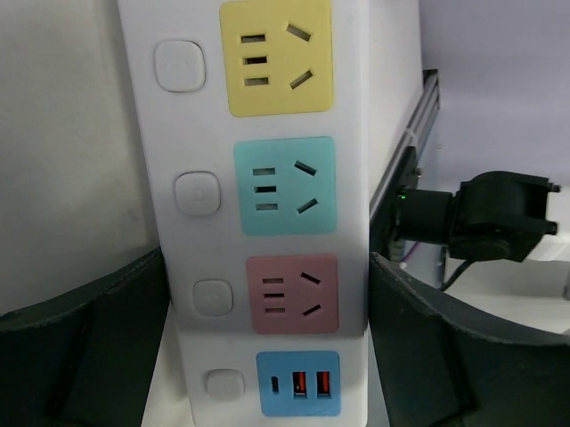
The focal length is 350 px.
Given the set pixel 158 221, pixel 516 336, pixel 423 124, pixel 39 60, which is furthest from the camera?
pixel 423 124

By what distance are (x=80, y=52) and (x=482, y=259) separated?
37.5cm

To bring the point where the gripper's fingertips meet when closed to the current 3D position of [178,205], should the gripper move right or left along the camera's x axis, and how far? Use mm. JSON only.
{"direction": "left", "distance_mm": 32}

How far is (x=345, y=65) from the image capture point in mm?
108

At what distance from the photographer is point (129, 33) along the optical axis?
111 millimetres

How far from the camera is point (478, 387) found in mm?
61

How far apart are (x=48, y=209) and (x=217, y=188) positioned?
0.175 ft

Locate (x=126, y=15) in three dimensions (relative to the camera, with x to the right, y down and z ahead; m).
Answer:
(-0.050, -0.063, 0.109)

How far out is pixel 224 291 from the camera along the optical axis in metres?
0.132

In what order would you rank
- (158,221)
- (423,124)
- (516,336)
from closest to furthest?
(516,336), (158,221), (423,124)

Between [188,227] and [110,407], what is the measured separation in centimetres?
6.0

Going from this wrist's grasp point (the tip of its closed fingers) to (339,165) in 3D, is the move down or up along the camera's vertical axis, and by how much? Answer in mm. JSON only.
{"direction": "up", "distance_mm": 34}

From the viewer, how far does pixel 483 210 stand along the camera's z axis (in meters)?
0.342

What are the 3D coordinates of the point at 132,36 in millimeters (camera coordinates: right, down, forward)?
(-49, -58, 111)

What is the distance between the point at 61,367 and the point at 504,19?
617mm

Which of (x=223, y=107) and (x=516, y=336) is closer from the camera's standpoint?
(x=516, y=336)

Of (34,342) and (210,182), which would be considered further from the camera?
(210,182)

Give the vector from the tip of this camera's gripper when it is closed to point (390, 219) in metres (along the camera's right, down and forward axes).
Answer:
(0.129, -0.014, 0.252)

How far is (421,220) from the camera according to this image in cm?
38.8

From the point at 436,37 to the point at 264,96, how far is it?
54.0cm

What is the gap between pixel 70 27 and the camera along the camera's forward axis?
0.354 ft

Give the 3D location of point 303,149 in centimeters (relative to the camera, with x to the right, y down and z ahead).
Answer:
(0.7, -2.2, 11.6)

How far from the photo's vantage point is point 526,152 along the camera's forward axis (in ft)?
1.941

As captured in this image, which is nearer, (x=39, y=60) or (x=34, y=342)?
(x=34, y=342)

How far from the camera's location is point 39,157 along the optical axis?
0.105m

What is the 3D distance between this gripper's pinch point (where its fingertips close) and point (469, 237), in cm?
28.2

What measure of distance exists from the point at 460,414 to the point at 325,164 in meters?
0.078
